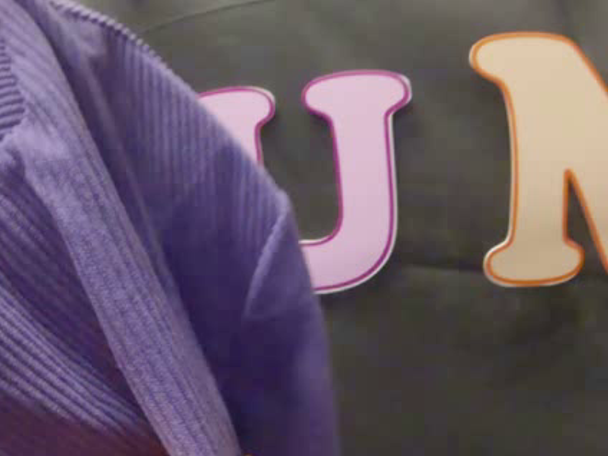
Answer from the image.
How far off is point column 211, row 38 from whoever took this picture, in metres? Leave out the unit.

0.560

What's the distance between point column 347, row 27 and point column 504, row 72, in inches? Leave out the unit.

7.4

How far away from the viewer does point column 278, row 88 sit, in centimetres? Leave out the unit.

53.0

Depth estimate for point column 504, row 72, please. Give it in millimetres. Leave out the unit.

412

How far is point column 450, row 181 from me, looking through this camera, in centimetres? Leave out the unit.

46.5

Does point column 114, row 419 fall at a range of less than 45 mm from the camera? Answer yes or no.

No.

